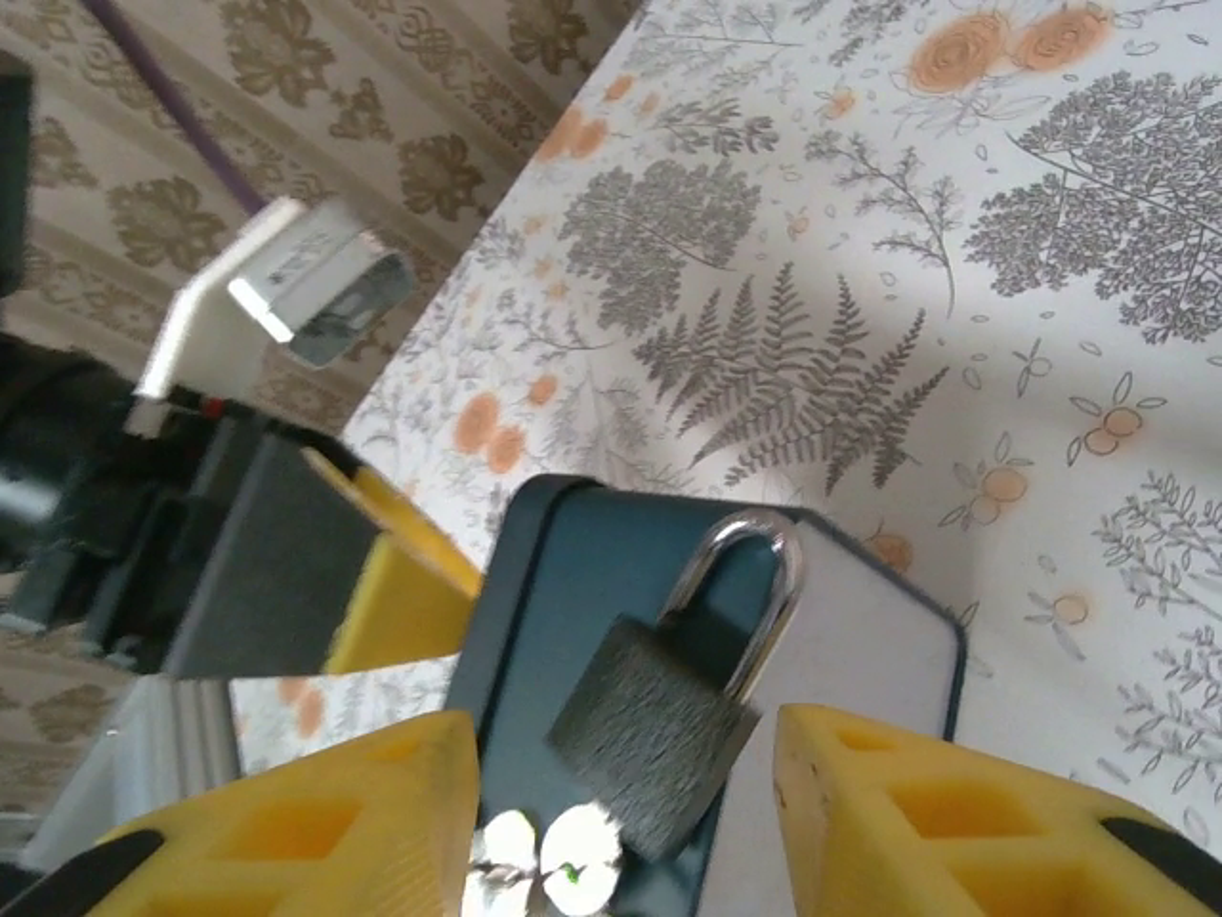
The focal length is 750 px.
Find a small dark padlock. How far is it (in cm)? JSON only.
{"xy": [646, 730], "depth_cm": 12.5}
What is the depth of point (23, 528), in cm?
18.6
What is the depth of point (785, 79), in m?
0.383
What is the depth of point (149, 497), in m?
0.170
